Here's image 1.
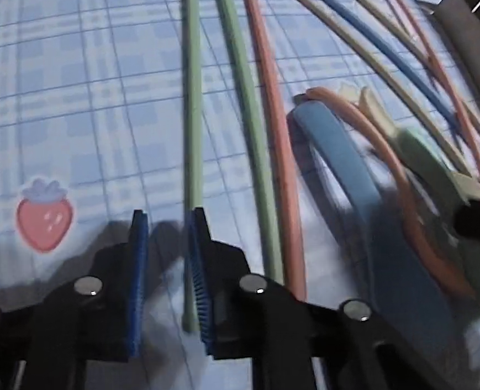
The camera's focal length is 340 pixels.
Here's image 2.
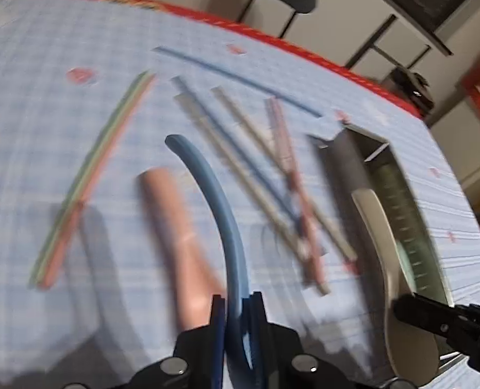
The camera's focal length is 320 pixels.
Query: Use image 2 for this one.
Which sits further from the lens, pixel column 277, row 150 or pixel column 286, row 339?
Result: pixel column 277, row 150
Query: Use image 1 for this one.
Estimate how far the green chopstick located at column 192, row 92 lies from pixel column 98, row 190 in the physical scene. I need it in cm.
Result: 6.5 cm
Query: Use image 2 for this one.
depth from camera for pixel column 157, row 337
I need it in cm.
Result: 16.9 cm
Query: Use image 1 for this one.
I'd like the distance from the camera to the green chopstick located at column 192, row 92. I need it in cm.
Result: 15.7 cm
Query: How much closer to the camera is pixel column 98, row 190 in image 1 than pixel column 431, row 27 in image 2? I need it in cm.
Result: 127.5 cm
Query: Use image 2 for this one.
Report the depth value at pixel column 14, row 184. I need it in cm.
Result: 17.4 cm
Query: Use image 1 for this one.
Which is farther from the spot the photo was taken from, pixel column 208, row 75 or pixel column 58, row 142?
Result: pixel column 208, row 75
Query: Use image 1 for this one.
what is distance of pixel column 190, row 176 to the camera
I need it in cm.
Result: 14.6 cm
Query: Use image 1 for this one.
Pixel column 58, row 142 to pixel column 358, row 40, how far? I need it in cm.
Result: 20.0 cm
